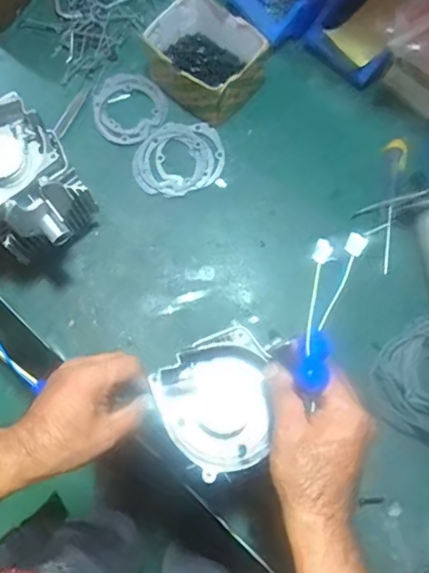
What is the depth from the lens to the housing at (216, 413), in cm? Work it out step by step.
Edge pixels: (193, 343), (252, 468)
Real span across the view ≈ 13.1 cm
Apparent span = √((252 − 193)² + (468 − 343)²) = 138 px
Focal length ≈ 530 px
Depth = focal length × real span / apparent span = 530 × 13.1 / 138 = 50.3 cm
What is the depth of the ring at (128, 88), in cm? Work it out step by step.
Edge pixels: (92, 109), (168, 109)
Real span across the view ≈ 11.5 cm
Apparent span = 168 − 92 = 76 px
Depth = focal length × real span / apparent span = 530 × 11.5 / 76 = 80.2 cm
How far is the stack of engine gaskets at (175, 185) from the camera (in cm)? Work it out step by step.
Edge pixels: (132, 161), (225, 161)
Real span across the view ≈ 13.5 cm
Apparent span = 225 − 132 = 93 px
Depth = focal length × real span / apparent span = 530 × 13.5 / 93 = 76.9 cm
